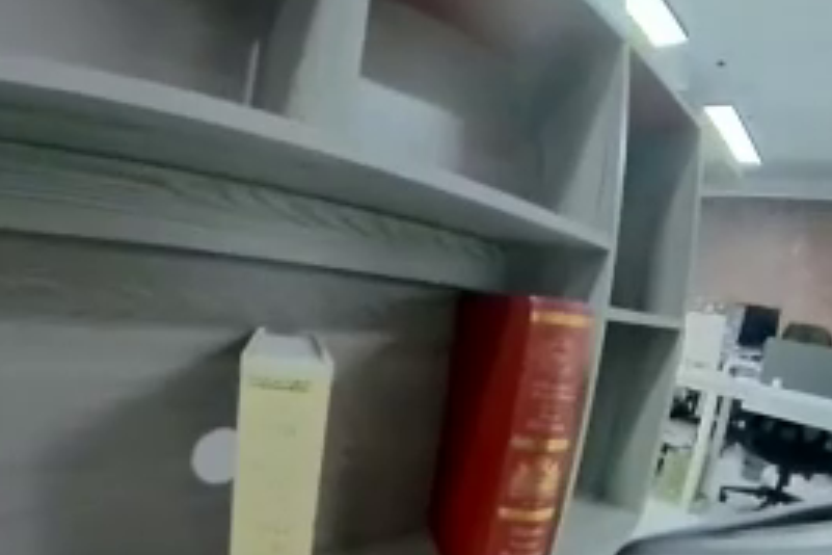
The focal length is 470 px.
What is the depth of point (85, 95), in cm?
15.7
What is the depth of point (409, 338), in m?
0.45
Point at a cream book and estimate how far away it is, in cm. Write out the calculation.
Position in the image: (285, 369)
Edge pixels: (237, 452), (321, 459)
Size in pixels = sqrt((321 - 237)^2 + (459 - 452)^2) = 84 px
Physical size ≈ 4.3 cm
Distance from the camera = focal length * physical size / size in pixels = 470 * 4.3 / 84 = 24.1 cm
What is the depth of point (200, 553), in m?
0.36
